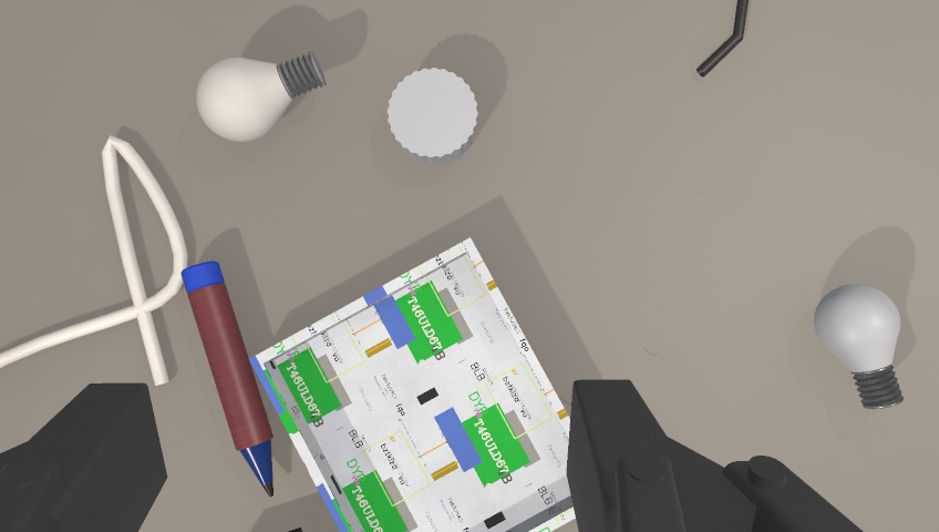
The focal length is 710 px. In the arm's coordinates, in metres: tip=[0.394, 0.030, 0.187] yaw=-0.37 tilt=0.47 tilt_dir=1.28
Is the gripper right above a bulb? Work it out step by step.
Bulb: at (253, 93)
Spot straight below the gripper: (443, 342)
Offset right in the image ≈ -0.080 m
Offset up in the image ≈ 0.109 m
Image right, in the arm's axes = (cos(yaw), sin(yaw)) = (cos(-0.37), sin(-0.37)) = (0.932, -0.362)
Image up, in the arm's axes = (-sin(yaw), cos(yaw)) = (0.362, 0.932)
Move = offset right × image right + offset up × image up = -0.080 × (0.932, -0.362) + 0.109 × (0.362, 0.932) = (-0.035, 0.131) m
Goal = tip + move = (0.394, 0.030) + (-0.035, 0.131) = (0.359, 0.161) m
Distance to move = √((-0.035)² + 0.131²) = 0.136 m
Lined up (within 0.02 m)? 0.136 ≥ 0.02, so no
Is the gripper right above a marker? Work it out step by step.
Marker: at (230, 368)
Spot straight below the gripper: (443, 342)
Offset right in the image ≈ -0.094 m
Offset up in the image ≈ -0.011 m
Image right, in the arm's axes = (cos(yaw), sin(yaw)) = (cos(-0.37), sin(-0.37)) = (0.932, -0.362)
Image up, in the arm's axes = (-sin(yaw), cos(yaw)) = (0.362, 0.932)
Move = offset right × image right + offset up × image up = -0.094 × (0.932, -0.362) + (-0.011) × (0.362, 0.932) = (-0.092, 0.024) m
Goal = tip + move = (0.394, 0.030) + (-0.092, 0.024) = (0.302, 0.054) m
Distance to move = √((-0.092)² + 0.024²) = 0.095 m
Lined up (within 0.02 m)? 0.095 ≥ 0.02, so no
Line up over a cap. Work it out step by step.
Cap: at (433, 115)
Spot straight below the gripper: (443, 342)
Offset right in the image ≈ -0.003 m
Offset up in the image ≈ 0.103 m
Image right, in the arm's axes = (cos(yaw), sin(yaw)) = (cos(-0.37), sin(-0.37)) = (0.932, -0.362)
Image up, in the arm's axes = (-sin(yaw), cos(yaw)) = (0.362, 0.932)
Move = offset right × image right + offset up × image up = -0.003 × (0.932, -0.362) + 0.103 × (0.362, 0.932) = (0.034, 0.097) m
Goal = tip + move = (0.394, 0.030) + (0.034, 0.097) = (0.428, 0.127) m
Distance to move = √(0.034² + 0.097²) = 0.103 m
Lined up before moving (within 0.02 m)? 0.103 ≥ 0.02, so no
